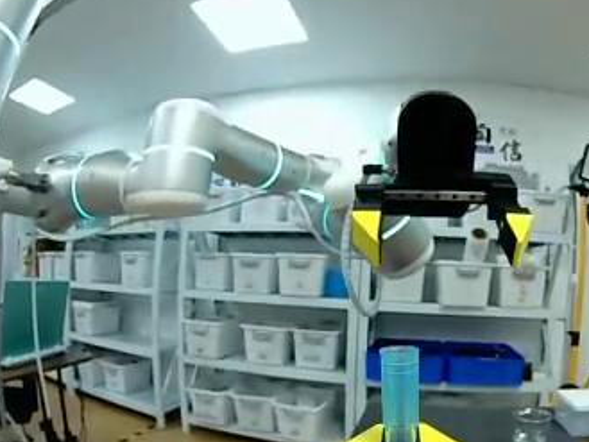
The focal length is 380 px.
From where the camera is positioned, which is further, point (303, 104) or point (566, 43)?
point (303, 104)

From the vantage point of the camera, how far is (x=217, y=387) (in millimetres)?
2455

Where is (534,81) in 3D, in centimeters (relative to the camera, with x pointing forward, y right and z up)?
(227.0, 165.9, 113.5)

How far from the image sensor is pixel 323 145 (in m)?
2.809

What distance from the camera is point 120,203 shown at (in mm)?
588

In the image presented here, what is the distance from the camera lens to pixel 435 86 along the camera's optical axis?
8.625ft

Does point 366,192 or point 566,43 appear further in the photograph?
point 566,43

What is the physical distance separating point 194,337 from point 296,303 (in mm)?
749

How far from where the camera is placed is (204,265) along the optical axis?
2431 mm

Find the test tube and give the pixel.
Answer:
[400, 382]

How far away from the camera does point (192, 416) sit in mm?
2233

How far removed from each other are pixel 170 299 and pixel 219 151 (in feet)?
8.354

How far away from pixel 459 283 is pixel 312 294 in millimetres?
804

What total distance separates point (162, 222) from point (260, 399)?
133.7cm

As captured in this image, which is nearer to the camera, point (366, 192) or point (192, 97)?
point (366, 192)

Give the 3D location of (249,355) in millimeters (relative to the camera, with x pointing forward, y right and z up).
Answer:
(2204, -300, -793)

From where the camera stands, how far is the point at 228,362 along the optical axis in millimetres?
2194

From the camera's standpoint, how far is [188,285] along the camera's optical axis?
96.95 inches
